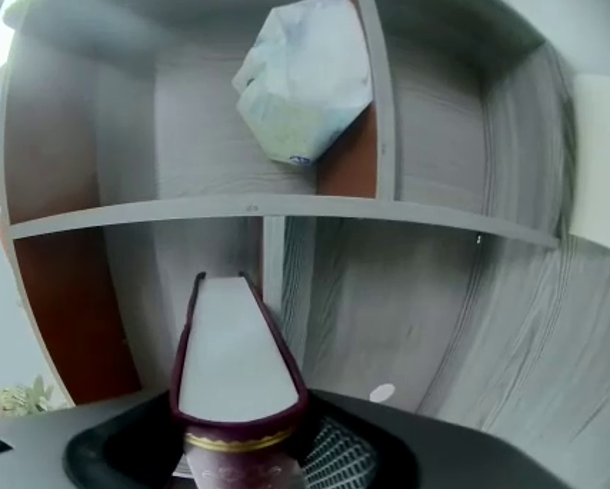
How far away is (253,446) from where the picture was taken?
5.1cm

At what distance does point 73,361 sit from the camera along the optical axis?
119 millimetres

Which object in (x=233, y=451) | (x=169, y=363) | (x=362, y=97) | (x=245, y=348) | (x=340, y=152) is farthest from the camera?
(x=169, y=363)

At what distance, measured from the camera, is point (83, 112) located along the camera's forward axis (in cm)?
15.5

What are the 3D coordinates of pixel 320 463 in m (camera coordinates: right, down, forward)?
(0.012, 0.082, 0.060)

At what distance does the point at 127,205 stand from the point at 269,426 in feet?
0.440

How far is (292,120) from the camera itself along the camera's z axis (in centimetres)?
14.6

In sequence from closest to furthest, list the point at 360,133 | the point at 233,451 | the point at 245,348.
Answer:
the point at 233,451 < the point at 245,348 < the point at 360,133

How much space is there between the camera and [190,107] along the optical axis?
210 mm

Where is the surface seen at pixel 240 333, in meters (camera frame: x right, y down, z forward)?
(-0.029, 0.042, 0.093)

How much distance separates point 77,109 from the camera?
0.473ft

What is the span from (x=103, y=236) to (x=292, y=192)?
24.7cm

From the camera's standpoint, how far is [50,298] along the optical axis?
4.21 inches

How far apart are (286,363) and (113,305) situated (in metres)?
0.280

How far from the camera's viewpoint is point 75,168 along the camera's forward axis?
14.9cm

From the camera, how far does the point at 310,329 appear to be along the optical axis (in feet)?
0.940

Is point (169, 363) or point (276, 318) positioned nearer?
point (276, 318)

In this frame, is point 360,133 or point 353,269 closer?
point 360,133

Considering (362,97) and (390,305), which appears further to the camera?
(390,305)

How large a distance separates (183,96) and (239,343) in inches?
10.71

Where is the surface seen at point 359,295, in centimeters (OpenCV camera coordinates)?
(7.5, 6.6, 29.4)

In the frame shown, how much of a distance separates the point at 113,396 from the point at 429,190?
1.701 ft

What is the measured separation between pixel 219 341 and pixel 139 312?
0.775ft
